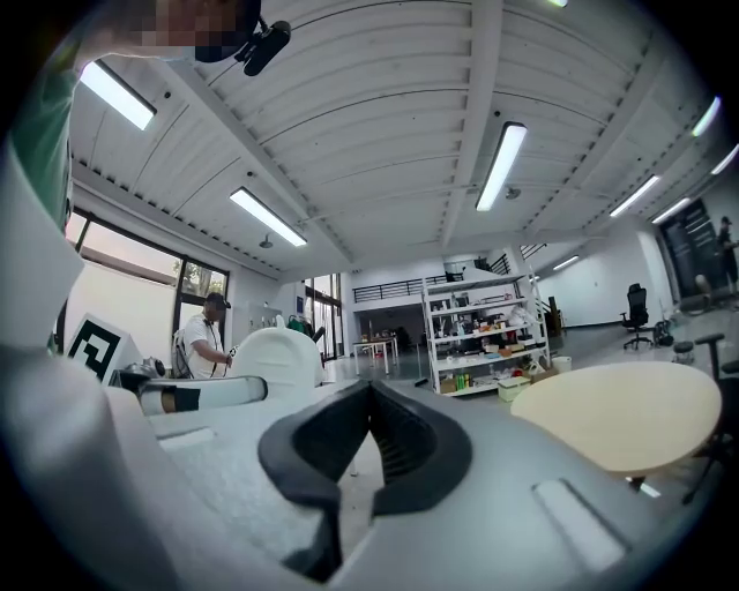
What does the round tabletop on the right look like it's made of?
Light wood or wood-look laminate
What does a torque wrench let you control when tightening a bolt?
It lets you control how much turning force is applied to the bolt.
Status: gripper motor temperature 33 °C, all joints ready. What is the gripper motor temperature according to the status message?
The gripper motor temperature is 33 °C.
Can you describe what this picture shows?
It is a fisheye view past a gripper's dark jaws into a large white room with a round table, office chairs, a loaded shelf and a few people.
How far away does the point at (226,225) sit from the point where this was shot? Use a full sentence.
The distance from the camera to the point at (226,225) is 2.05 m.
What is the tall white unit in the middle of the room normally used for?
It is normally used for storing items on its shelves.
Would you say the point at (278,352) lies more than 0.3 m from where the camera is? Reply YES or NO.
NO
